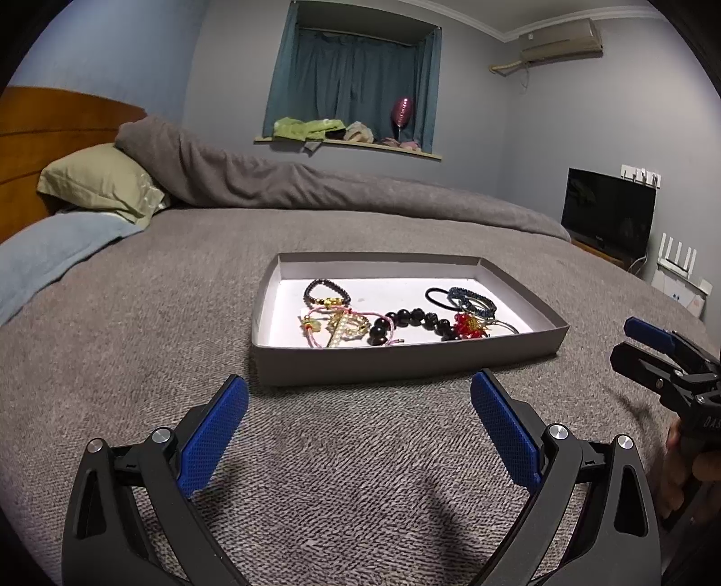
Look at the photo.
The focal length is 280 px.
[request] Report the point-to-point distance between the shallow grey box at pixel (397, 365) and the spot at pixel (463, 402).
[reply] The 3D distance between the shallow grey box at pixel (397, 365) and the spot at pixel (463, 402) comes to 5.6 cm.
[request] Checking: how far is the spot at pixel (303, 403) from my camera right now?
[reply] Measured from the camera, the spot at pixel (303, 403) is 17.1 cm away.
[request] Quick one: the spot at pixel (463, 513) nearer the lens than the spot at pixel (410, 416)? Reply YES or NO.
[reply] YES
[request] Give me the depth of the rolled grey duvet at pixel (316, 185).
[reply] Relative to the camera, the rolled grey duvet at pixel (316, 185) sits at a depth of 83.3 cm.
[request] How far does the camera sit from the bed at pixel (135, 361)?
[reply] In camera coordinates, the bed at pixel (135, 361) has a depth of 17.0 cm.
